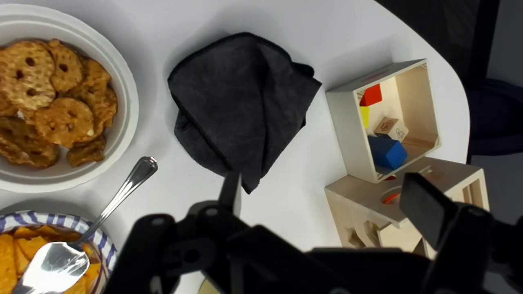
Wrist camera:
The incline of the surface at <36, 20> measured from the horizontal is 50 degrees.
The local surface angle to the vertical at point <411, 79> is 3 degrees.
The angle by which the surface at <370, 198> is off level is 90 degrees.
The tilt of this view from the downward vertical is 24 degrees.
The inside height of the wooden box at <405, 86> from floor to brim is 5.9 cm.
